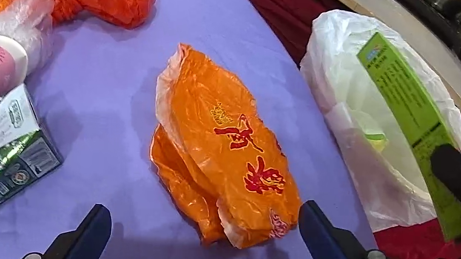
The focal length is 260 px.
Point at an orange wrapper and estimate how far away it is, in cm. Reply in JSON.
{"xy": [222, 164], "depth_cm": 13.0}
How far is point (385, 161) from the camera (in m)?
0.171
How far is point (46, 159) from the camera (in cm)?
14.1
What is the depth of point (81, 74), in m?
0.201
